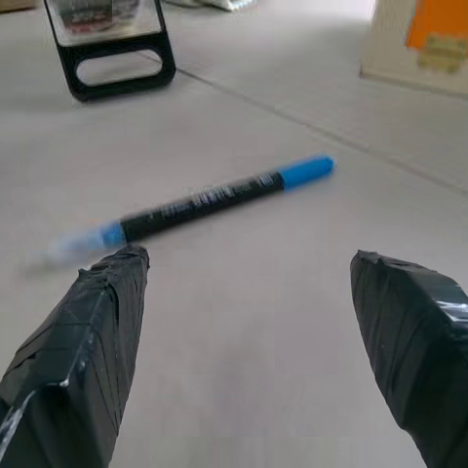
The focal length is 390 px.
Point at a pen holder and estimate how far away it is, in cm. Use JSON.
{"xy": [92, 29], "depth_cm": 25.1}
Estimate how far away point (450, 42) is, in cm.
24.5
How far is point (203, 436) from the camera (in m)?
0.113
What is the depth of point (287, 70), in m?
0.289
